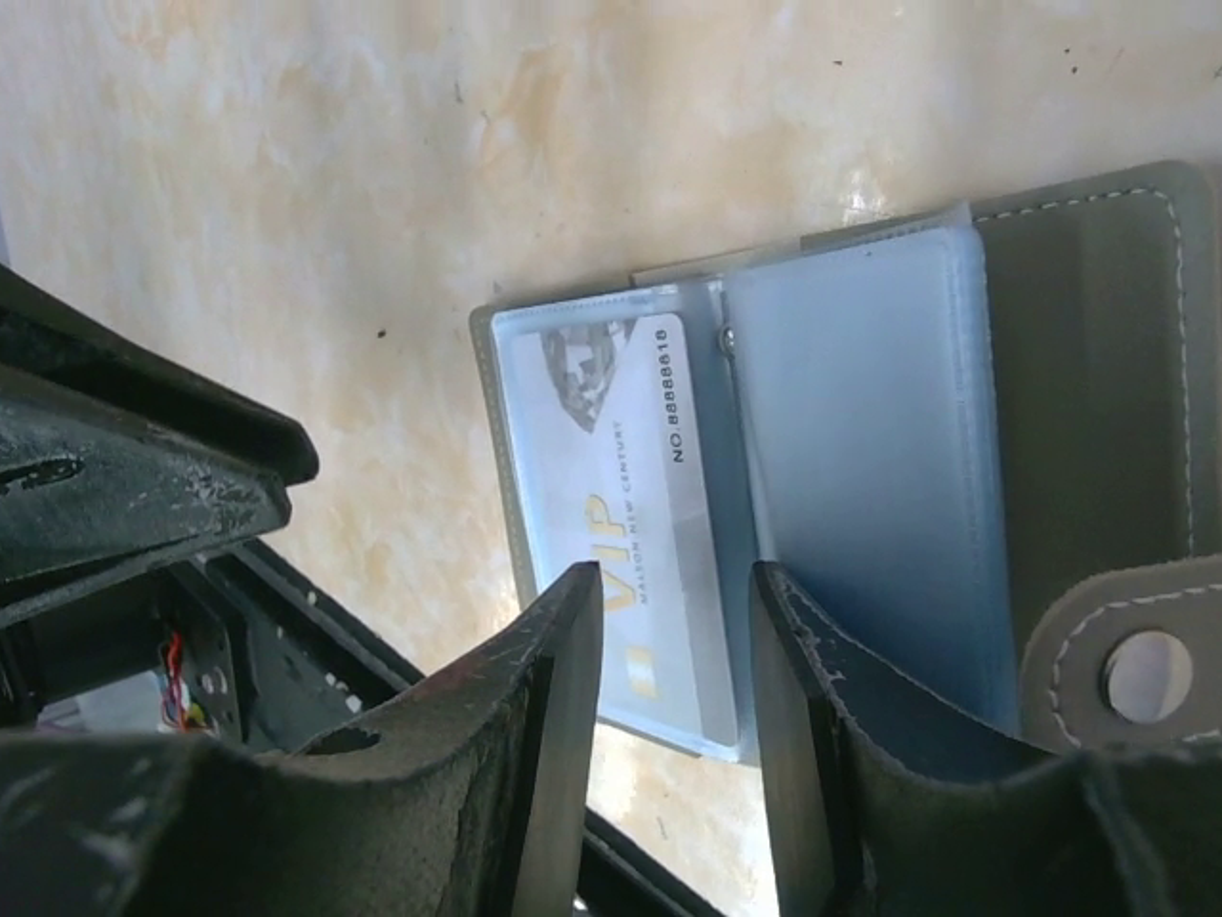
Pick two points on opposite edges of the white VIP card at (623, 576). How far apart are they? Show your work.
True span ≈ 8.6 cm
Edges: (589, 323), (644, 731)
Span in the image = √((644 − 589)² + (731 − 323)²) = 412 px
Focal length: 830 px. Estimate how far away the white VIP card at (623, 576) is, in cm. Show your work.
Distance from the camera = focal length × true span / span in the image = 830 × 8.6 / 412 = 17.3 cm
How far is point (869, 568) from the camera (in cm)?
11.9
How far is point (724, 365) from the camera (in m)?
0.147
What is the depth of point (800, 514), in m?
0.128
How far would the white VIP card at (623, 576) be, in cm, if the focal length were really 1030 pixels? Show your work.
Distance from the camera = focal length × true span / span in the image = 1030 × 8.6 / 412 = 21.5 cm
